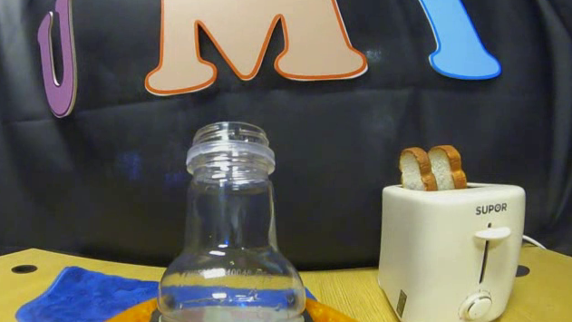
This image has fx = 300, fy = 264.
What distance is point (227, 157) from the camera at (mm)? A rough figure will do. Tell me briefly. Roughly 115 mm from the viewpoint.
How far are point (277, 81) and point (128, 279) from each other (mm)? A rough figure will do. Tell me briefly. Somewhere around 414 mm.
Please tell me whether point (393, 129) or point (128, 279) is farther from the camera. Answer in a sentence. Point (393, 129) is further.
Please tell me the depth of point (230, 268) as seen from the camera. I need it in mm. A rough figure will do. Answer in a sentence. Its depth is about 98 mm.
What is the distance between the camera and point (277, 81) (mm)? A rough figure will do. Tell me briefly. Approximately 451 mm.
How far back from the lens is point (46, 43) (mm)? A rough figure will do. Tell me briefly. Depth: 414 mm.
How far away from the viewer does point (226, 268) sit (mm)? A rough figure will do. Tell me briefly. About 98 mm.
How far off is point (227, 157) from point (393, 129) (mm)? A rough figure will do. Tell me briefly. Looks like 394 mm.
